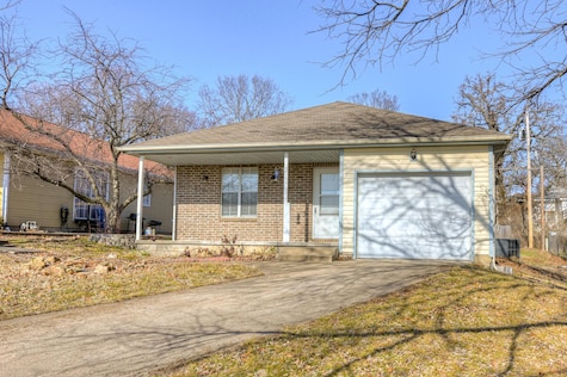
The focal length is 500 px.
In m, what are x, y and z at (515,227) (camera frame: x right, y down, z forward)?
(15.89, 2.66, 33.48)

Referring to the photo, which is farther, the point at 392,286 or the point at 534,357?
the point at 392,286

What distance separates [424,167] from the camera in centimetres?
1188

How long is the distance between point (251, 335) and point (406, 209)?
746 centimetres

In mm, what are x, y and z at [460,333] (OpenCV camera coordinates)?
(1893, 1551, 5302)

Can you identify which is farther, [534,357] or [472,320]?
[472,320]

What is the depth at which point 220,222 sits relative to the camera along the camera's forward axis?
14943 mm

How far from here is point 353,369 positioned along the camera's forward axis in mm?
4422

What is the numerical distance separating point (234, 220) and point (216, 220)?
0.57m

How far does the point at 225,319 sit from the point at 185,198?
9.41 metres

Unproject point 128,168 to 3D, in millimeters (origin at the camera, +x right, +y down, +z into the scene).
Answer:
(-6688, -866, 21712)

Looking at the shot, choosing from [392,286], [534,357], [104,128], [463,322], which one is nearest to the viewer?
[534,357]

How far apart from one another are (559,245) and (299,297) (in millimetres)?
28873

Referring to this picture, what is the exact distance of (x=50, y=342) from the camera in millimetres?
5504

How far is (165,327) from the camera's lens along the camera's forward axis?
6002 mm

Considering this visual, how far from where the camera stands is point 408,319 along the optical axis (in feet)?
18.9

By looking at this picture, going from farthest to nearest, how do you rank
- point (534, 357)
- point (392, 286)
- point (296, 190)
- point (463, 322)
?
1. point (296, 190)
2. point (392, 286)
3. point (463, 322)
4. point (534, 357)

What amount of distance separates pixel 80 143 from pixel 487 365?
19.1 m

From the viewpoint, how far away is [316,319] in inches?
237

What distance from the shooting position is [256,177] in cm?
1475

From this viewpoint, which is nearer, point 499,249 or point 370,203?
point 370,203

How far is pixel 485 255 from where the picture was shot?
11.3 m

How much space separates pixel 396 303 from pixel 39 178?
47.0 ft
